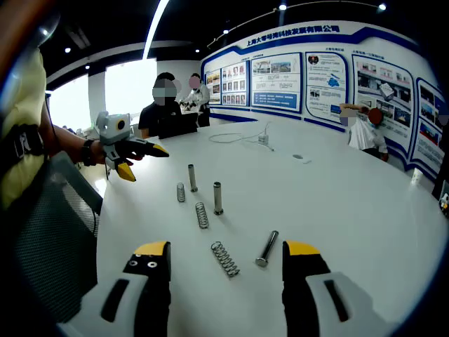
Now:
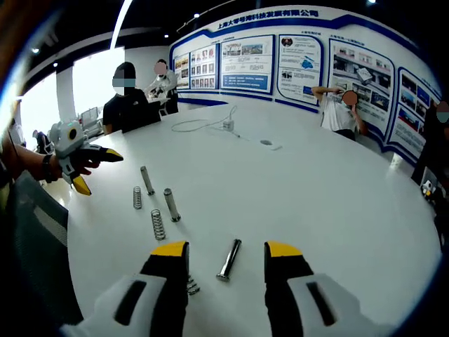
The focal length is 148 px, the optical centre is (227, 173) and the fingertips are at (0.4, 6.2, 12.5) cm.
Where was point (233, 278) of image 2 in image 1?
[270, 264]
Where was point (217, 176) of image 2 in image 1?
[255, 181]
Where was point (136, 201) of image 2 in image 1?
[180, 195]
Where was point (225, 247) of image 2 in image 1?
[263, 237]
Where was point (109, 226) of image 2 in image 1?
[150, 214]
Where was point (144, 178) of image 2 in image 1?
[190, 175]
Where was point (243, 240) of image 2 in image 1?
[279, 232]
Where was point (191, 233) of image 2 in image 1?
[233, 225]
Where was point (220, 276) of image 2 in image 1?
[260, 259]
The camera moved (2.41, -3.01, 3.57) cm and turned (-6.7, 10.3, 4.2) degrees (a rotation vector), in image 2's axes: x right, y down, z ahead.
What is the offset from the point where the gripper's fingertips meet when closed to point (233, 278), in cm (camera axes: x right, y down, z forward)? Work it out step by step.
Same point in image 1: (270, 264)
Lens distortion: too large to triangulate
Depth ≈ 14.1 cm
Right of the camera ≈ 0.8 cm
Down from the camera ≈ 12.3 cm
Offset = (right, down, depth) - fingertips = (0.8, 12.3, 14.1) - (0.4, 6.2, 12.5) = (0.4, 6.1, 1.6) cm
Between the fingers? no
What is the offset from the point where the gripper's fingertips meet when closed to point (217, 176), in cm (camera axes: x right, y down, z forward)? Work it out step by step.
Same point in image 1: (255, 181)
Lens distortion: small
Corrected for the turn = (255, 181) rotated by (6.7, -10.3, -4.2) degrees = (228, 163)
Parallax in y = 163 - 176 = -13 px
Pixels from centre = 163 - 173 = -10 px
Depth = (focal length * move down - pixels from centre * move ahead) / parallax = (148 * (-3.01) - (-10) * 3.57) / (-13) = (-445.48 - (-35.7)) / (-13) = -409.78 / (-13) = 31.5 cm
Right of the camera = (x - centre x) * depth / focal length = (217 - 227) * 31.5 / 148 = -2.1 cm
Down from the camera = (y - centre y) * depth / focal length = (176 - 173) * 31.5 / 148 = 0.6 cm
Offset = (right, down, depth) - fingertips = (-2.1, 0.6, 31.5) - (0.4, 6.2, 12.5) = (-2.5, -5.6, 19.0) cm
Between the fingers? no
